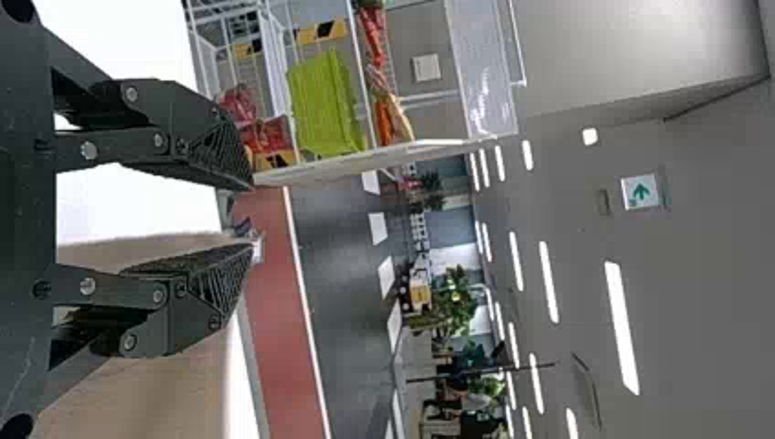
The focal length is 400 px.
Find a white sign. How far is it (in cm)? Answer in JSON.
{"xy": [638, 187], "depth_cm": 274.9}
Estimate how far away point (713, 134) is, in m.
2.205
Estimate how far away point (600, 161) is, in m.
3.693
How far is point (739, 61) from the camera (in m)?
1.809
